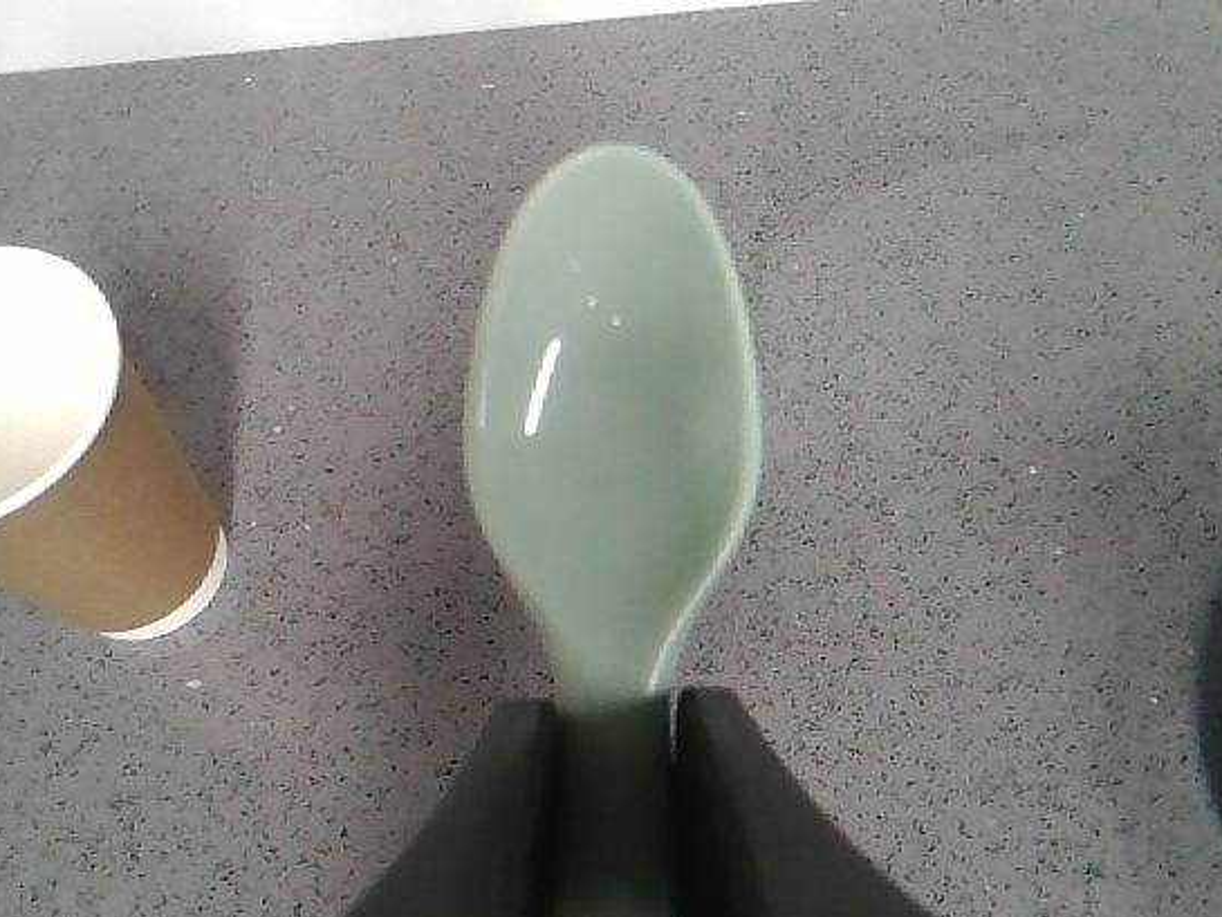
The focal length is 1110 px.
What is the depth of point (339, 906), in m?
0.354
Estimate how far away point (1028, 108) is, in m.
0.507
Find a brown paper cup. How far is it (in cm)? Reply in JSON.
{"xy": [59, 492], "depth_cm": 28.9}
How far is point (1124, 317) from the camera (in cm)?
45.1
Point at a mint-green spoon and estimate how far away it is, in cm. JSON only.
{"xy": [613, 404], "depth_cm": 15.2}
